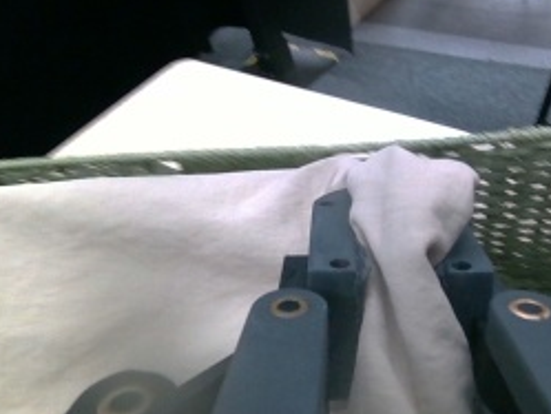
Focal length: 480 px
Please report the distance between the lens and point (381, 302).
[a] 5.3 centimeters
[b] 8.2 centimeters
b
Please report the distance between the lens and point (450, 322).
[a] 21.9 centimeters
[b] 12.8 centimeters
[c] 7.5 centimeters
c
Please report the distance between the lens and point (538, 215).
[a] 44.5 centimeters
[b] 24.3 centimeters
b
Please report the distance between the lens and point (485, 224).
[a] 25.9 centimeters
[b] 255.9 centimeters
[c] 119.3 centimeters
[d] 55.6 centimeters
a
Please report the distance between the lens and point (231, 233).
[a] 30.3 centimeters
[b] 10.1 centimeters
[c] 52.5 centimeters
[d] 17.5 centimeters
b
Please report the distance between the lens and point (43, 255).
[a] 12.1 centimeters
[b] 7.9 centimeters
a
